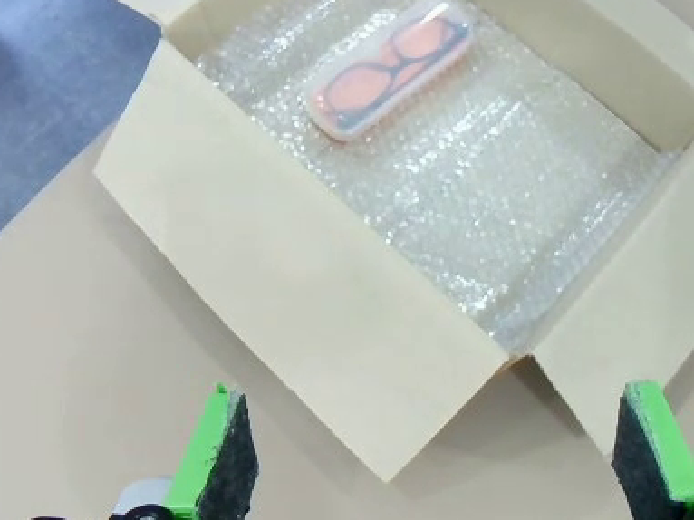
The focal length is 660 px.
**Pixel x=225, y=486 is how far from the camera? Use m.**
About 0.122 m

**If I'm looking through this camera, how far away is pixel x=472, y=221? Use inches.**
About 20.0 in

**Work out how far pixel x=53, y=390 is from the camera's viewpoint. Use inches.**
About 19.3 in

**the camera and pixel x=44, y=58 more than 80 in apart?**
No

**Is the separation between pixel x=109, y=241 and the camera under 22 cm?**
No

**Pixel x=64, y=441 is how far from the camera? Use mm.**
About 478 mm

